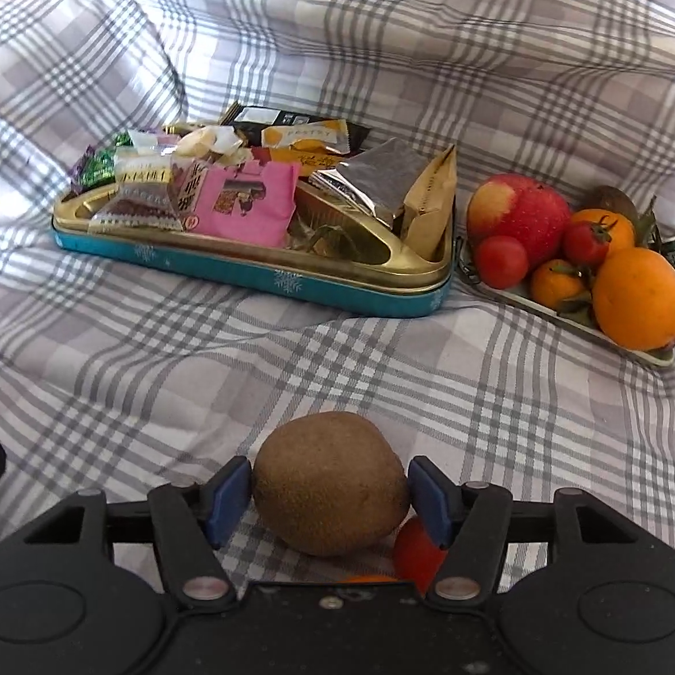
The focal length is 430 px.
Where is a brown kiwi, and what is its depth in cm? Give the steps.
Position in the image: (330, 490)
Opposite edges: (256, 508), (399, 459)
Size in pixels = √((399 - 256)² + (508 - 459)²) = 151 px
Actual size ≈ 5.2 cm
Distance = focal length × actual size / size in pixels = 430 × 5.2 / 151 = 14.8 cm
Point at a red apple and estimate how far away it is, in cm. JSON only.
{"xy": [519, 207], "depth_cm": 25.0}
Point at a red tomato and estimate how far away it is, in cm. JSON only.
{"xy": [500, 259], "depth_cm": 25.0}
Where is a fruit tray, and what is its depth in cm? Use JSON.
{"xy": [660, 358], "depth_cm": 24.7}
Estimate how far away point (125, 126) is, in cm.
34.5
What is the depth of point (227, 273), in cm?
25.1
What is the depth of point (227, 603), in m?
0.054
